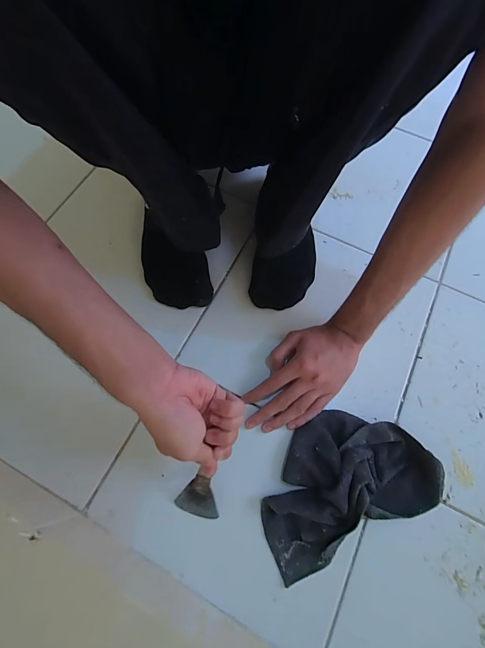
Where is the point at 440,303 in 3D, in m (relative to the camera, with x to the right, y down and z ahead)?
(0.300, -0.031, 0.515)

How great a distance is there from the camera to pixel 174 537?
390 millimetres

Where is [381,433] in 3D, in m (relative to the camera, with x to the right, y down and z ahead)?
(0.172, 0.135, 0.420)

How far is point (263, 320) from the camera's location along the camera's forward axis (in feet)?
1.619

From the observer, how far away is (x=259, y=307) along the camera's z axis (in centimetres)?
49.8

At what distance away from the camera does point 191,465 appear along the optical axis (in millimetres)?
413

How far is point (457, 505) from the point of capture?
0.409 metres

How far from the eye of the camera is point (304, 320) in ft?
1.608

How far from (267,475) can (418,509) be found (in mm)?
180

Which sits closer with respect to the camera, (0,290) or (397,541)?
(0,290)

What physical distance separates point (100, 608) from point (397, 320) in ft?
1.659

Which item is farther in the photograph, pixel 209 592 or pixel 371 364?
pixel 371 364

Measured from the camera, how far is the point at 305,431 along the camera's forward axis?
1.393ft

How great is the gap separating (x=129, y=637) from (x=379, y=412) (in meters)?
0.376

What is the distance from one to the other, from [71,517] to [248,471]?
0.209 m

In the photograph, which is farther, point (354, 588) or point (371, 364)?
point (371, 364)

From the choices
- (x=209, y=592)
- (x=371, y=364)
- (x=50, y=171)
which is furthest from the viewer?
(x=50, y=171)

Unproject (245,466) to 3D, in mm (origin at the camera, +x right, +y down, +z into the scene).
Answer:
(3, 176, 421)

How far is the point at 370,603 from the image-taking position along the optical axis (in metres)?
0.366

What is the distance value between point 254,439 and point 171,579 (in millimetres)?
174

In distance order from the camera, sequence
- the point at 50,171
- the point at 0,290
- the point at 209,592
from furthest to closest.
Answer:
the point at 50,171, the point at 209,592, the point at 0,290

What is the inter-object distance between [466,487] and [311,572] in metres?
0.215

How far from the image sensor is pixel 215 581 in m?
0.373
